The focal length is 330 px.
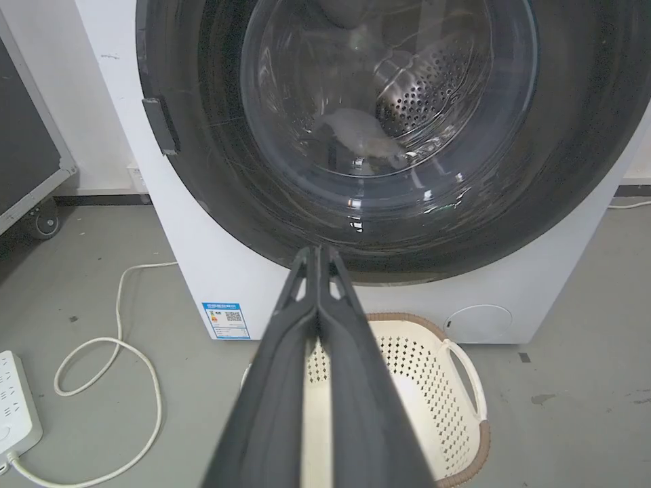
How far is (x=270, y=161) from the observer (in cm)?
41.5

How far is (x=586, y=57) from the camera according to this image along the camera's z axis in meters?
0.277

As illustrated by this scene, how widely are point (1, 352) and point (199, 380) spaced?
492 mm

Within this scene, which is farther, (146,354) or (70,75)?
(70,75)

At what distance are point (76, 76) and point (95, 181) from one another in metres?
0.346

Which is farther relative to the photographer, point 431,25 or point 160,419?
point 160,419

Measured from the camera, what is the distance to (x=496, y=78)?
352mm

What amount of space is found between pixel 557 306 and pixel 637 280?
232 mm

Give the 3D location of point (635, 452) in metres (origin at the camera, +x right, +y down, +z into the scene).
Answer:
(0.479, 0.323, 0.486)

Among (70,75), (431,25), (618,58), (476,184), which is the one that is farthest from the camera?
(70,75)

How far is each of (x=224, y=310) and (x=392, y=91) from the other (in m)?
0.448

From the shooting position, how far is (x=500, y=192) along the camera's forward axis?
1.222 ft

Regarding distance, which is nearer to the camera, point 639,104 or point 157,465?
point 639,104

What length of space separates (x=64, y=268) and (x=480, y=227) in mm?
1055

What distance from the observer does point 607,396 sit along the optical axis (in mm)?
556

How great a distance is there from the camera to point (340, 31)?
13.33 inches

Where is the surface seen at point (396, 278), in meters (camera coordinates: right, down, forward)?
(0.097, 0.049, 0.458)

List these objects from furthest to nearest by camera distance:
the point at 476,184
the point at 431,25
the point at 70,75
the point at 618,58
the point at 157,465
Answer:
the point at 70,75 > the point at 157,465 > the point at 476,184 > the point at 431,25 > the point at 618,58

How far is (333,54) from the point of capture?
1.164ft

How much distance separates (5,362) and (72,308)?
0.170 metres

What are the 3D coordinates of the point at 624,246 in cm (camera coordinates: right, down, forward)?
(77.5, 0.7, 83.1)

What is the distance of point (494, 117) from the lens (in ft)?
1.232

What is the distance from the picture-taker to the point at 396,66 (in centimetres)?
36.2
